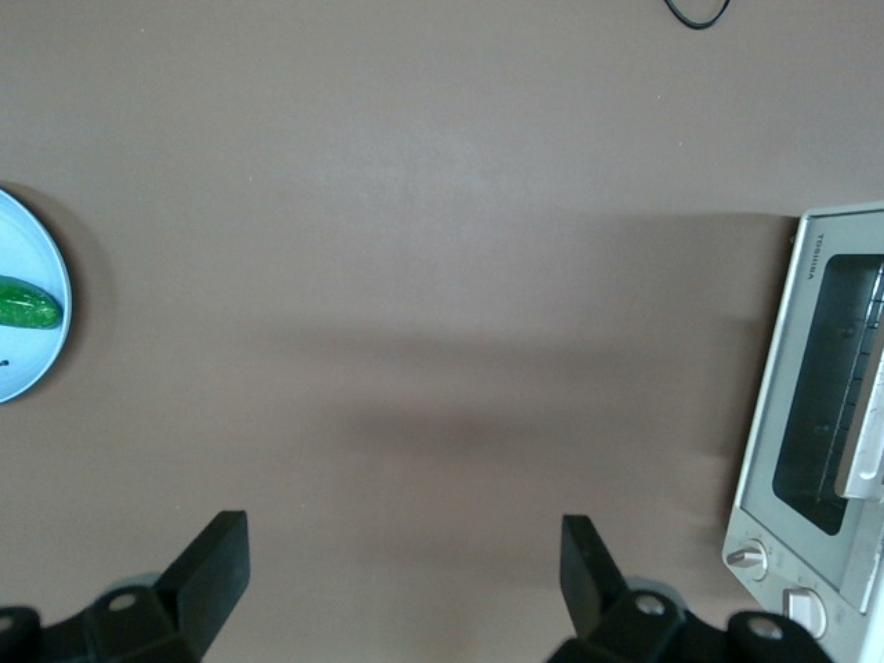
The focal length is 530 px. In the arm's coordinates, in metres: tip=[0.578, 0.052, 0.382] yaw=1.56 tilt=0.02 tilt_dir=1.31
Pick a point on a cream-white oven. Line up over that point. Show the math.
Cream-white oven: at (803, 544)
Where the gripper would land: (432, 334)
Gap right in the picture ≈ 0.310 m
Gap up in the picture ≈ -0.171 m
Picture right, in the arm's axes = (cos(yaw), sin(yaw)) = (cos(1.56), sin(1.56)) = (0.011, 1.000)
Picture up, in the arm's axes = (-sin(yaw), cos(yaw)) = (-1.000, 0.011)
Move = gap right × picture right + gap up × picture up = 0.310 × (0.011, 1.000) + (-0.171) × (-1.000, 0.011) = (0.174, 0.308) m
Target = tip + move = (0.578, 0.052) + (0.174, 0.308) = (0.752, 0.360) m
Distance to move = √(0.174² + 0.308²) = 0.354 m
Lined up to begin with (within 0.02 m)? 0.354 ≥ 0.02, so no
